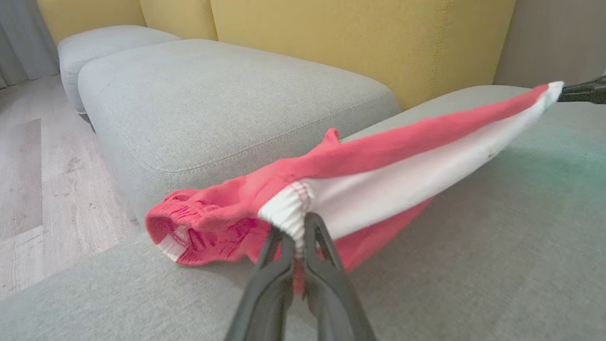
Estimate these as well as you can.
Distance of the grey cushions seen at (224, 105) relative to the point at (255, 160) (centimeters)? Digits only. 14.7
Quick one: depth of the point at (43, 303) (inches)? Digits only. 8.2
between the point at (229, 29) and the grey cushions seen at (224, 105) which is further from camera point at (229, 29)
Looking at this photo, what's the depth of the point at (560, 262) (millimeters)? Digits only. 192
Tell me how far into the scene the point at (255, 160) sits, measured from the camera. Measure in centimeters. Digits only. 48.0
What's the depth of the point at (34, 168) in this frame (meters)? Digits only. 1.171
